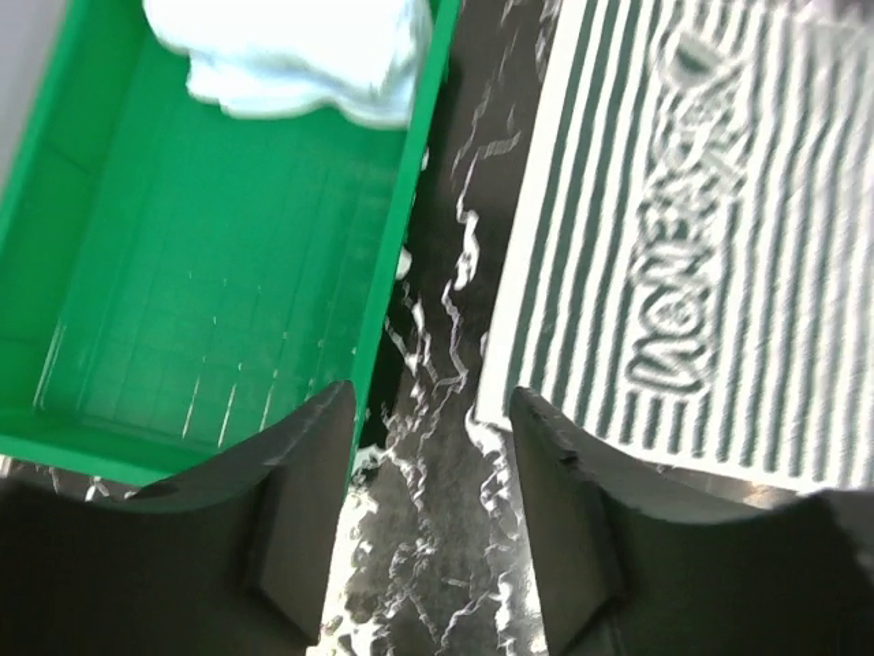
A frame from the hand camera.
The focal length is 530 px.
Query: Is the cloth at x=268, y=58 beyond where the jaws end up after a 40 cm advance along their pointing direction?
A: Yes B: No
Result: B
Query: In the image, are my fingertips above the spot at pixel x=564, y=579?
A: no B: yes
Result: B
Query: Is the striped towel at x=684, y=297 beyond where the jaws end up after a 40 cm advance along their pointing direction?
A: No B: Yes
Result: A
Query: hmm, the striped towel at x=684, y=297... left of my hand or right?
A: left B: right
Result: B
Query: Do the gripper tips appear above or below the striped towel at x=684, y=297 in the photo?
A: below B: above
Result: A
